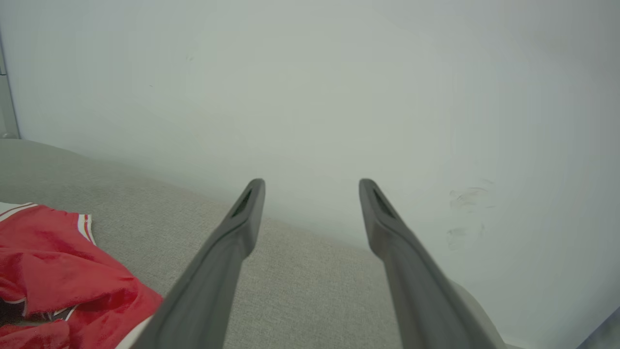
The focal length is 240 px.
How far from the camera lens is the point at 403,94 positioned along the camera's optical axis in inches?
19.84

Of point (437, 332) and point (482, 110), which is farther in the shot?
point (482, 110)

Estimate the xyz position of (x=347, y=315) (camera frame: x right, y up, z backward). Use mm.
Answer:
(50, -185, -299)

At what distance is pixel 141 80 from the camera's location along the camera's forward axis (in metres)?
0.599

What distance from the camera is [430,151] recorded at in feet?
1.742

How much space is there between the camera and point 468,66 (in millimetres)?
467

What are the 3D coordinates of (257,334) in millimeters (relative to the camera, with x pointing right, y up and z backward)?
(-55, -174, -248)

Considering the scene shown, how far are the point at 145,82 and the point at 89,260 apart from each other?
527mm

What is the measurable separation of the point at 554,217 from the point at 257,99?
0.756 m

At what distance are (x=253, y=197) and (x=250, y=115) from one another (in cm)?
51.7

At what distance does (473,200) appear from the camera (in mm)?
548

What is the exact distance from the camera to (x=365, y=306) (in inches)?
12.69

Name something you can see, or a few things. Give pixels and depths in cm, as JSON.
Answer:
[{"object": "pale wall", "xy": [339, 96], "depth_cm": 52.8}]

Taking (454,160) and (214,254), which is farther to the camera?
(454,160)

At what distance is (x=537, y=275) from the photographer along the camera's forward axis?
1.896 ft

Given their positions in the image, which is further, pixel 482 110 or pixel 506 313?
pixel 506 313

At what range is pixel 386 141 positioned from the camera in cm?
54.1

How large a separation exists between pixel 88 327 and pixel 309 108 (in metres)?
0.492
